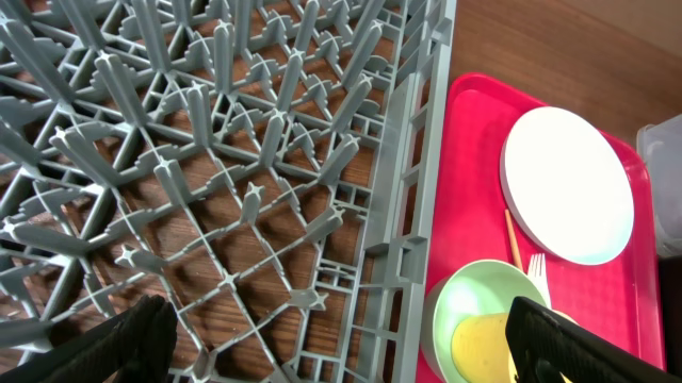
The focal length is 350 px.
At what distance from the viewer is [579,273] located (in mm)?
379

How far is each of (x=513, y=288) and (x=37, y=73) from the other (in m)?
0.40

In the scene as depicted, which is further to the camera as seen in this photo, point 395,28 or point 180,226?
point 395,28

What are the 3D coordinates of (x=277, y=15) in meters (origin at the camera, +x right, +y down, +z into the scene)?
(-0.058, -0.162, 0.314)

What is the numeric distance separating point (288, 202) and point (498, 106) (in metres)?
0.28

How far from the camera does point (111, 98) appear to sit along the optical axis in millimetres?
274

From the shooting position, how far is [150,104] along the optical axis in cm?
28.0

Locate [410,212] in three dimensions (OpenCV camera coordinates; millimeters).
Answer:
(57, 16, 283)

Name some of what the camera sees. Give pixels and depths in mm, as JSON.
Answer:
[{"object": "pale blue plate", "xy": [564, 186], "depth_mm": 400}]

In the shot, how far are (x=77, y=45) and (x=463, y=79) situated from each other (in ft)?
1.20

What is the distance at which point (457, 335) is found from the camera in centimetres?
29.2

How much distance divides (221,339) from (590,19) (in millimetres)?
663

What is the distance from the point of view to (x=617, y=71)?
0.51 meters

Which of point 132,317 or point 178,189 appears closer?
point 132,317

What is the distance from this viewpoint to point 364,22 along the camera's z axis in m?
0.34

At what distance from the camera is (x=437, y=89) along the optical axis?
0.852ft

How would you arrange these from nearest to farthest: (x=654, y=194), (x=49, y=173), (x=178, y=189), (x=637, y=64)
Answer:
(x=178, y=189) < (x=49, y=173) < (x=654, y=194) < (x=637, y=64)

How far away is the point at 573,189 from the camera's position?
1.324 ft
